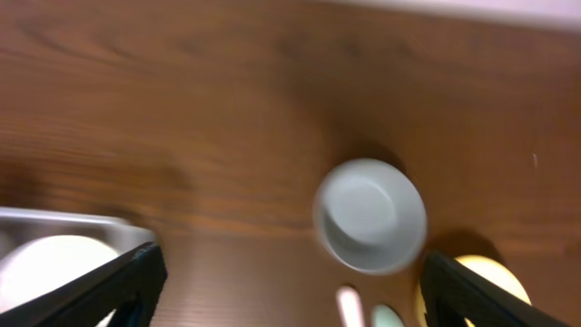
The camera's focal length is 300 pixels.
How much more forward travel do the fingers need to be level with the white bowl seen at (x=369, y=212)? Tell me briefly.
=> 9.2 inches.
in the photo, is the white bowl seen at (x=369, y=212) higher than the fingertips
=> Yes.
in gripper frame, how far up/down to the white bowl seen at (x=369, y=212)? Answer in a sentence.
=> You'd move 5.3 inches down.
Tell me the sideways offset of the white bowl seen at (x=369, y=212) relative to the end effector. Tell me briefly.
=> Close to 3.9 inches to the right.
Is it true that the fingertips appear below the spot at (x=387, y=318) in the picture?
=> No.
